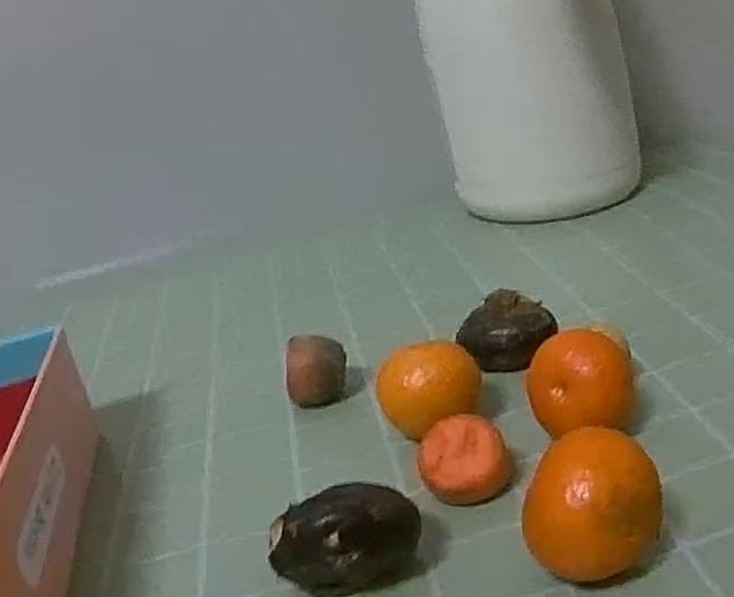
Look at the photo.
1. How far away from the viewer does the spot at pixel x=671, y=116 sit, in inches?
The depth is 24.4 in.
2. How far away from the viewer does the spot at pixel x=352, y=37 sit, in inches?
The depth is 22.8 in.
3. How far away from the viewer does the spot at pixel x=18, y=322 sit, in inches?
The depth is 24.2 in.
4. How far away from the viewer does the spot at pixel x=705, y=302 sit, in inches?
The depth is 14.9 in.
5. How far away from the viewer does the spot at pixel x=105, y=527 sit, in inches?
The depth is 12.5 in.
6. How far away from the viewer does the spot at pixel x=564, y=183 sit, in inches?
The depth is 19.5 in.
